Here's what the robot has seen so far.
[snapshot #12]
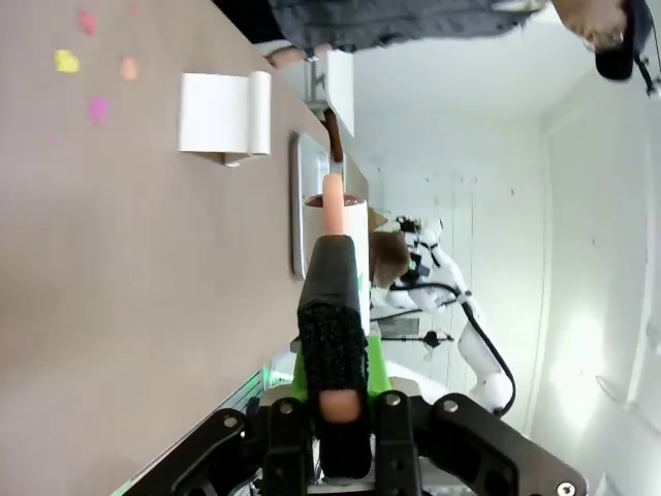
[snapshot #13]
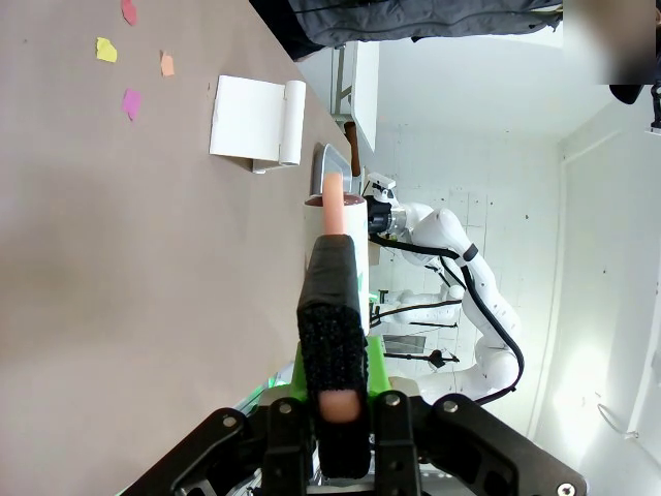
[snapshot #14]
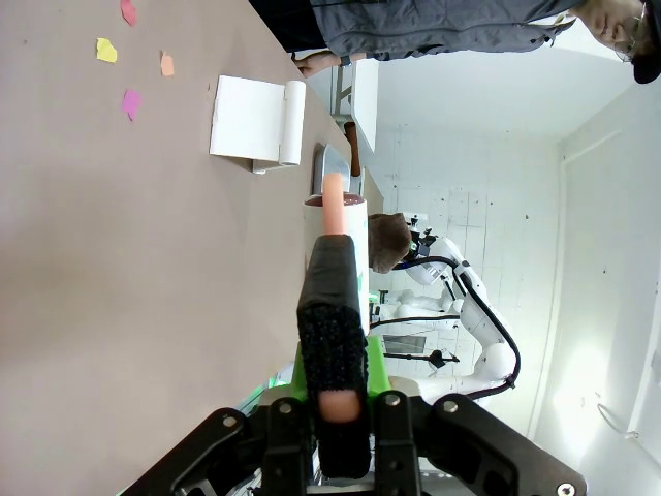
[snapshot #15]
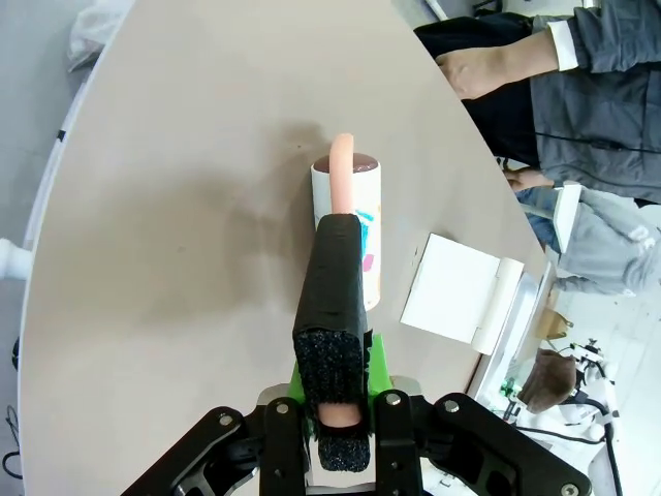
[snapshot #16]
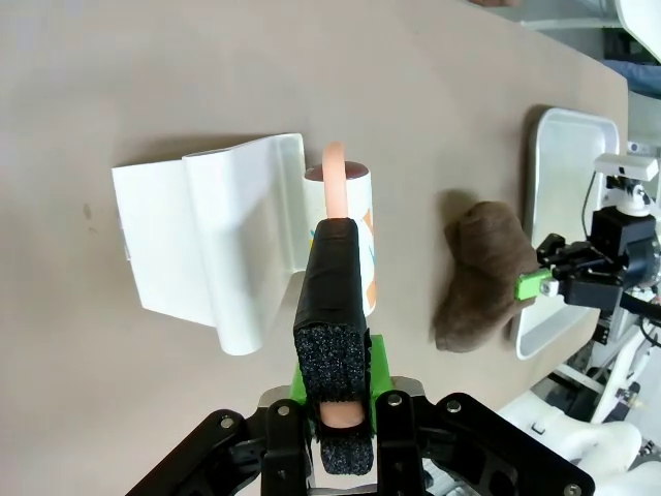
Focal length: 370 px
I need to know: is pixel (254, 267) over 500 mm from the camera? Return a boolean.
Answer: false
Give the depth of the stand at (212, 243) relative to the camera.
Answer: approximately 172 mm
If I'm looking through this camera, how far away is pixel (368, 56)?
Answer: approximately 274 mm
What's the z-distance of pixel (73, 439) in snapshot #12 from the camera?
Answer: approximately 239 mm
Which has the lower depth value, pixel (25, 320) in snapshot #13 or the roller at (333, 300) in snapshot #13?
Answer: the roller at (333, 300) in snapshot #13
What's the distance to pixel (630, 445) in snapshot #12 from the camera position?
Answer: approximately 1699 mm
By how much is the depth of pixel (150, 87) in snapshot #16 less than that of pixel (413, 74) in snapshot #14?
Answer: 2583 mm
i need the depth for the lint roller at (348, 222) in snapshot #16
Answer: approximately 167 mm
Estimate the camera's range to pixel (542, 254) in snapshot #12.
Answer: approximately 3520 mm
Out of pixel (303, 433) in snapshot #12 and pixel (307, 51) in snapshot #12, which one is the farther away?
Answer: pixel (307, 51) in snapshot #12
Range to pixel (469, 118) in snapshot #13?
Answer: approximately 3357 mm
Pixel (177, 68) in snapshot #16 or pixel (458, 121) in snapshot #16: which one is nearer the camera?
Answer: pixel (177, 68) in snapshot #16
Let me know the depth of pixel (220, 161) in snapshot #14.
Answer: approximately 440 mm
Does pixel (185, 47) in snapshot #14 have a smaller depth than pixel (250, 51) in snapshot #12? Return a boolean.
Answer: true
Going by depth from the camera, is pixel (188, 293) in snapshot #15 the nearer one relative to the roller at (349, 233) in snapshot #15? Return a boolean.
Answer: false
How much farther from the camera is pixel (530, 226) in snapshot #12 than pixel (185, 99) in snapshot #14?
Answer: 3199 mm
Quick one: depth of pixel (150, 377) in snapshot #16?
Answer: approximately 267 mm
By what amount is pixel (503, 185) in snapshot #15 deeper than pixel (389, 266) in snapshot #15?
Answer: approximately 188 mm
